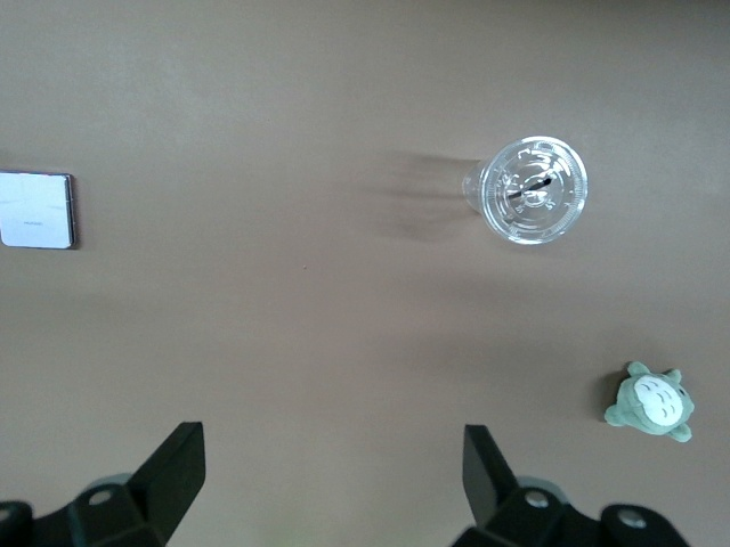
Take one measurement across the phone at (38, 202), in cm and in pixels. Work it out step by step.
Physical span ≈ 8.6 cm
Opposite edges: (38, 172), (38, 247)
Span in the image = 247 - 172 = 75 px
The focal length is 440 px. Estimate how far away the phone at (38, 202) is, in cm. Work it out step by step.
Distance = focal length × physical span / span in the image = 440 × 8.6 / 75 = 50.5 cm
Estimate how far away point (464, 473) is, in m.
0.14
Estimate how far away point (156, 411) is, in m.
0.58
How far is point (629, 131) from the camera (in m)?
0.53
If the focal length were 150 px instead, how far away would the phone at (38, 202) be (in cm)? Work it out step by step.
Distance = focal length × physical span / span in the image = 150 × 8.6 / 75 = 17.2 cm
